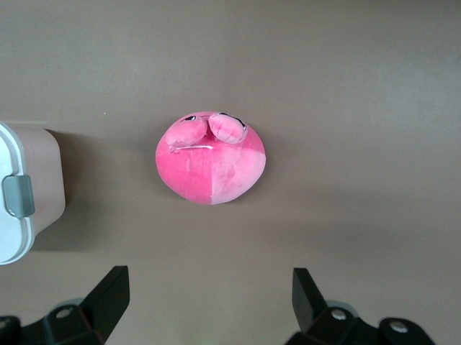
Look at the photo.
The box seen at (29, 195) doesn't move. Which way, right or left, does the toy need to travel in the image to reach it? left
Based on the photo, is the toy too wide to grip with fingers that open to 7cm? Yes.
